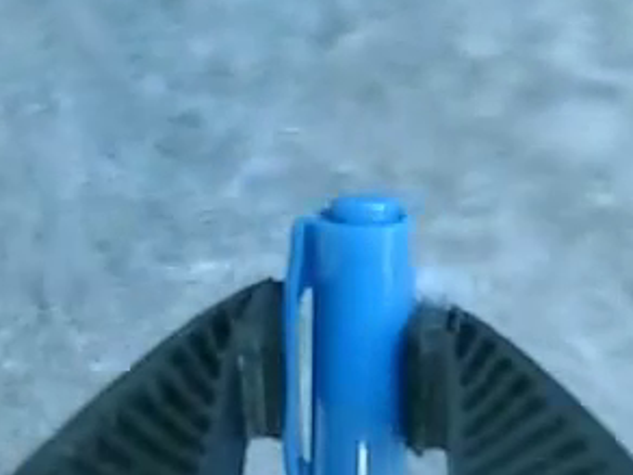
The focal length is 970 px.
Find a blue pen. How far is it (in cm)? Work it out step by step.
Position in the image: (352, 252)
Edge pixels: (285, 421), (399, 421)
Span in the image = 399 - 285 = 114 px
True span: about 1.4 cm
Depth = focal length * true span / span in the image = 970 * 1.4 / 114 = 11.9 cm
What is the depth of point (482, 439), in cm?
10.0
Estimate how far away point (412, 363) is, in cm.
12.3
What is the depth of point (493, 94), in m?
0.19
